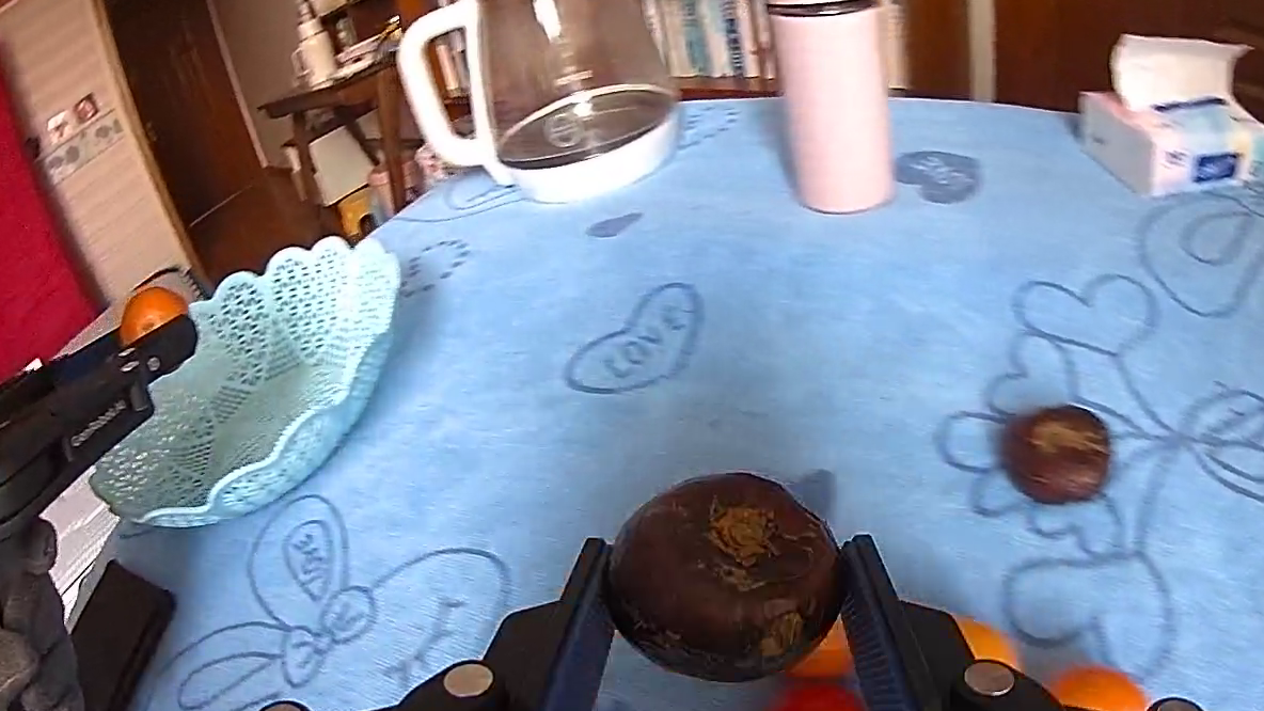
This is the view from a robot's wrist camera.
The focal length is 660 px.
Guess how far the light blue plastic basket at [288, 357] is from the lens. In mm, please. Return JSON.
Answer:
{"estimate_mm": 345}
